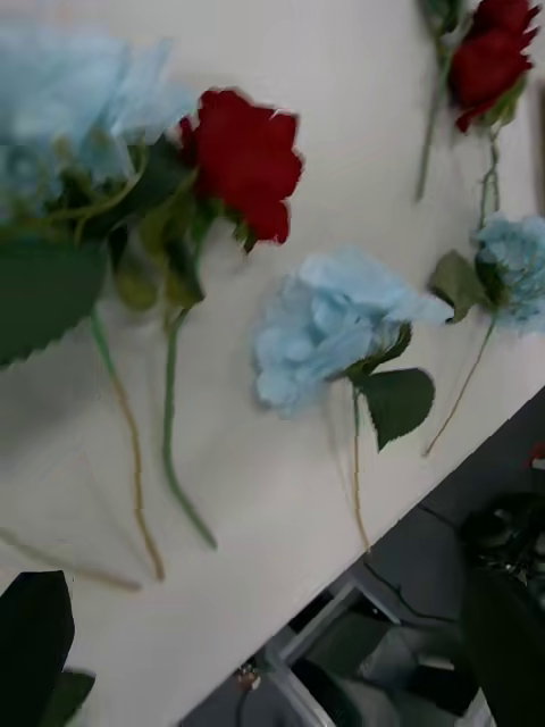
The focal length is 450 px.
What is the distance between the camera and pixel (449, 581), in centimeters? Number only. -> 207.4
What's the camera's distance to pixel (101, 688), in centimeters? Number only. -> 28.3
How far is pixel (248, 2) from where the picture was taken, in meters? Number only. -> 0.324
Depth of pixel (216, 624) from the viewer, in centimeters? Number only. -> 33.7
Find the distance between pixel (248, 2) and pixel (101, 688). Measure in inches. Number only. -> 19.1
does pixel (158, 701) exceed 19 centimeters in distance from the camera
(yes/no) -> yes
